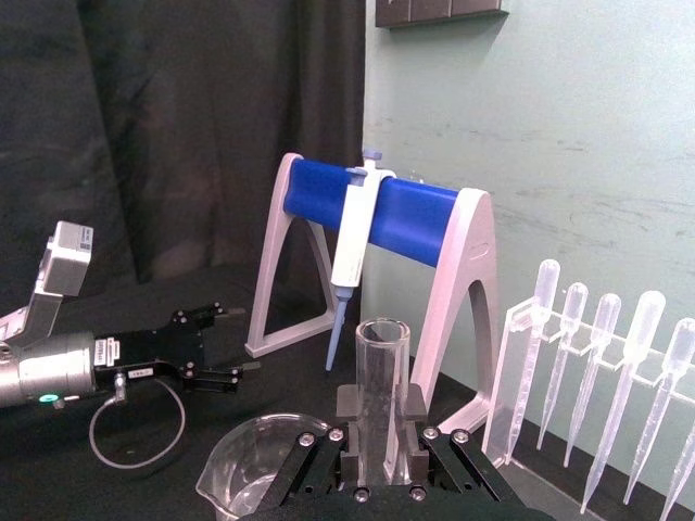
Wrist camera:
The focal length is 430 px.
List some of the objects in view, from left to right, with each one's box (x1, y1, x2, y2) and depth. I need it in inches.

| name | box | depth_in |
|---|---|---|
| glass beaker | [195, 414, 329, 521] | 12.7 |
| blue white pipette stand | [245, 153, 500, 433] | 14.3 |
| white blue micropipette | [325, 150, 395, 371] | 16.5 |
| clear acrylic rack | [483, 297, 695, 520] | 26.9 |
| white blue micropipette | [505, 259, 560, 465] | 12.9 |
| white blue micropipette | [536, 282, 589, 449] | 12.4 |
| white blue micropipette | [564, 293, 621, 467] | 11.8 |
| white blue micropipette | [580, 291, 665, 513] | 11.0 |

